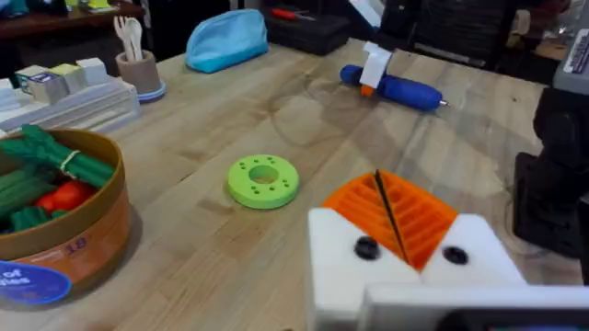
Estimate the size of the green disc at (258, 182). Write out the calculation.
Actual span ≈ 8.6 cm
Edge pixels: (227, 182), (298, 182)
Apparent span = 298 - 227 = 71 px
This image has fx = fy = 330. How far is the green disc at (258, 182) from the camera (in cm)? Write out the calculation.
Depth = focal length * actual span / apparent span = 330 * 8.6 / 71 = 40.0 cm
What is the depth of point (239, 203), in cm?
40.0
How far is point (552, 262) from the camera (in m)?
0.368
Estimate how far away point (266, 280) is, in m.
0.321
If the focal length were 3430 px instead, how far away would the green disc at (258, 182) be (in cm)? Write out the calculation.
Depth = focal length * actual span / apparent span = 3430 * 8.6 / 71 = 415.5 cm
